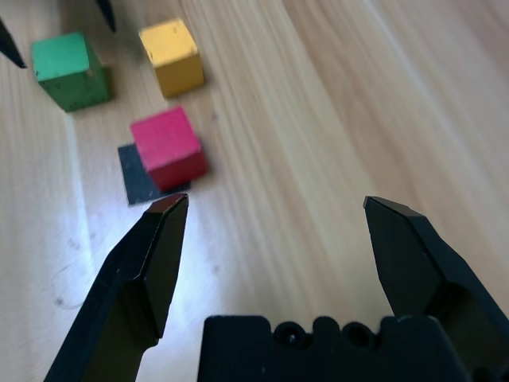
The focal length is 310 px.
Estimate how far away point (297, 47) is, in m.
0.306
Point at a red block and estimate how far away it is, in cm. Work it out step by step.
Pixel: (169, 146)
Edges: (155, 115), (183, 182)
Apparent size = √((183 - 155)² + (182 - 115)²) = 73 px
Real size ≈ 5.3 cm
Depth = focal length × real size / apparent size = 310 × 5.3 / 73 = 22.5 cm
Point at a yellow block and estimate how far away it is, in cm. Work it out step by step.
Pixel: (169, 43)
Edges: (152, 64), (196, 47)
Apparent size = √((196 - 152)² + (64 - 47)²) = 47 px
Real size ≈ 3.7 cm
Depth = focal length × real size / apparent size = 310 × 3.7 / 47 = 24.4 cm
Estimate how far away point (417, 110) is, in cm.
28.0
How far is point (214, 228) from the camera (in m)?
0.234
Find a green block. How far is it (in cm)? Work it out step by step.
Pixel: (69, 72)
Edges: (37, 80), (100, 64)
Apparent size = √((100 - 37)² + (80 - 64)²) = 65 px
Real size ≈ 5.0 cm
Depth = focal length × real size / apparent size = 310 × 5.0 / 65 = 23.8 cm
